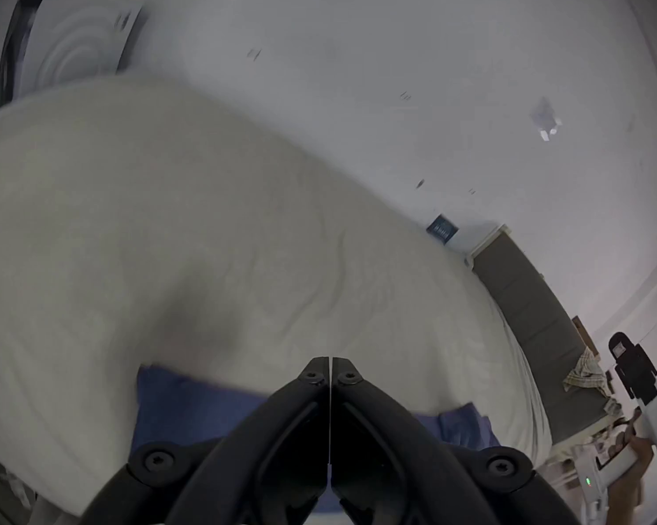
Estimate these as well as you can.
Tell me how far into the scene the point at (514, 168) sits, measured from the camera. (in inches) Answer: around 41.8 inches
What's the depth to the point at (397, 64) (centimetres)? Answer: around 79.8 centimetres
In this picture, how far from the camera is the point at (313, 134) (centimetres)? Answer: around 100.5 centimetres
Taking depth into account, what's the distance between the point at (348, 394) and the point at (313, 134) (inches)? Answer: around 43.7 inches
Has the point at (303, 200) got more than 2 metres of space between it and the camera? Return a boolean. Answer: false
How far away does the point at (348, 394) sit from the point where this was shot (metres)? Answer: around 0.079 metres
